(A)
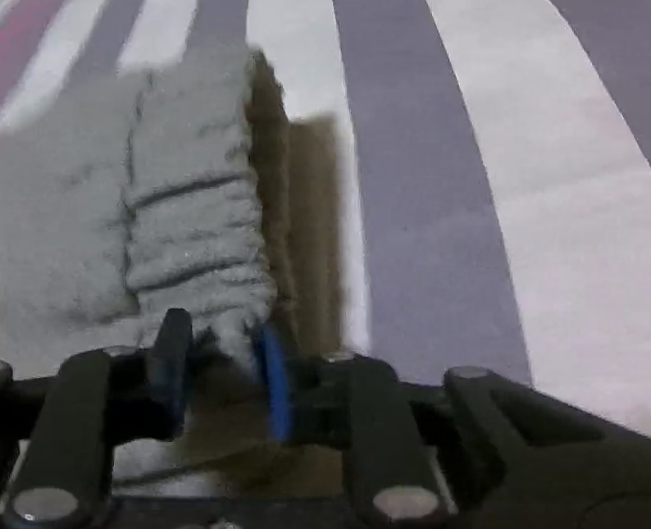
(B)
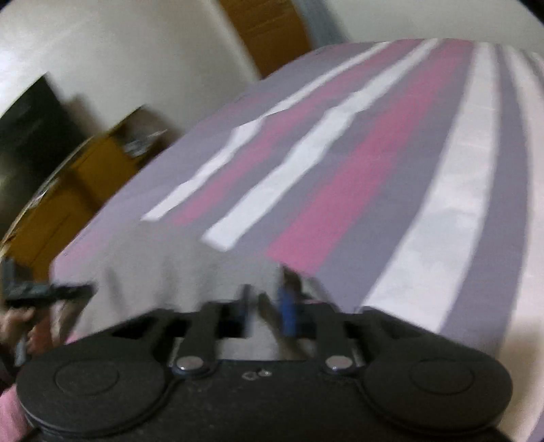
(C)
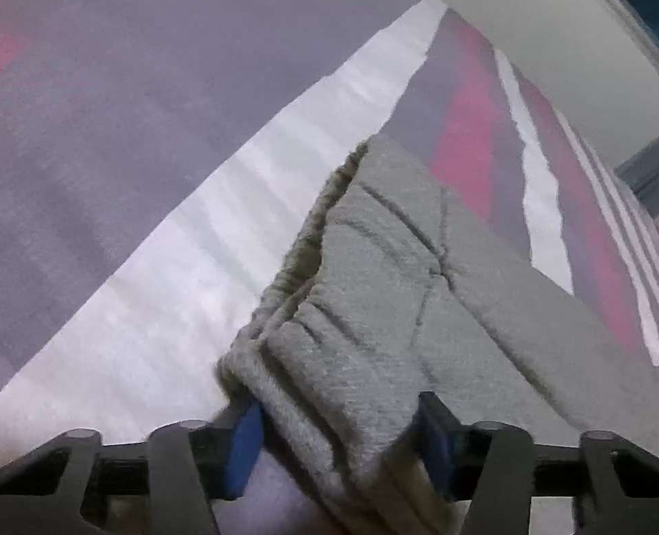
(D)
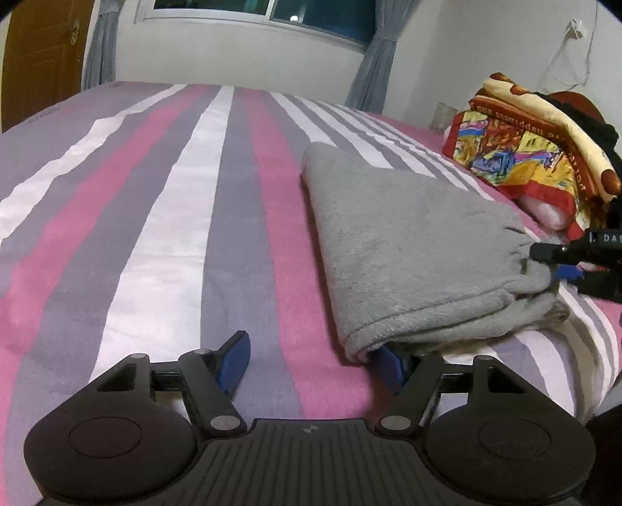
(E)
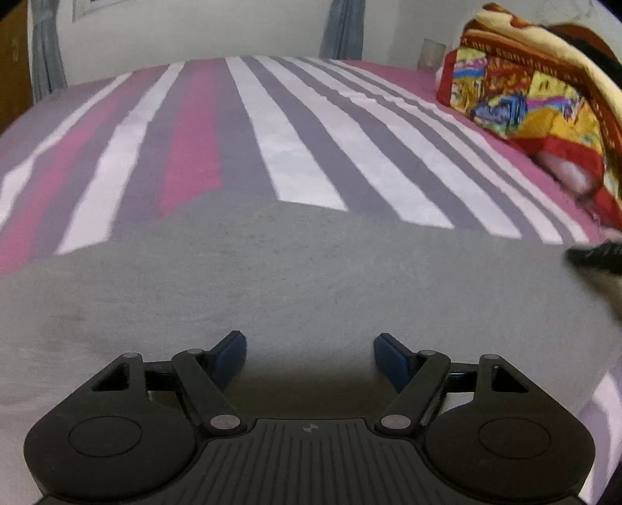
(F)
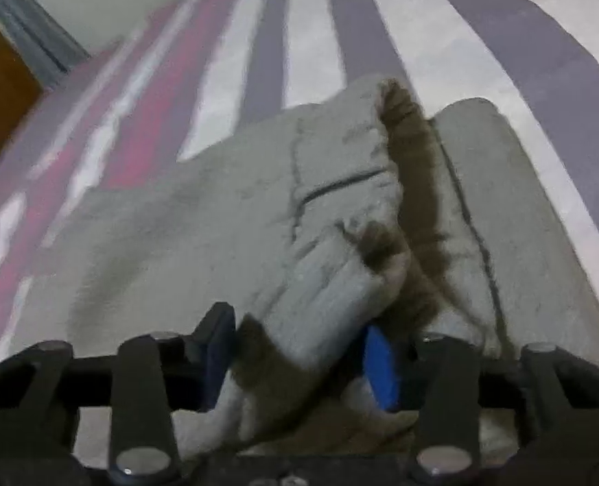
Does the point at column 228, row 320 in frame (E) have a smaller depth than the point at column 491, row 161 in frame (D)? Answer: Yep.
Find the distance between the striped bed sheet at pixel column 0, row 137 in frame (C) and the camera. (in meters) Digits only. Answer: 0.121
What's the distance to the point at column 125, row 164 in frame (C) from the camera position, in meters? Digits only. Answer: 0.148
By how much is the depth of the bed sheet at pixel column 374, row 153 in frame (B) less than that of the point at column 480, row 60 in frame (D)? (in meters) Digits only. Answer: 0.986
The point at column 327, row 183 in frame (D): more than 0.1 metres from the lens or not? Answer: Yep.
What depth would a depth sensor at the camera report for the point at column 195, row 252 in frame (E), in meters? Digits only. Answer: 0.178
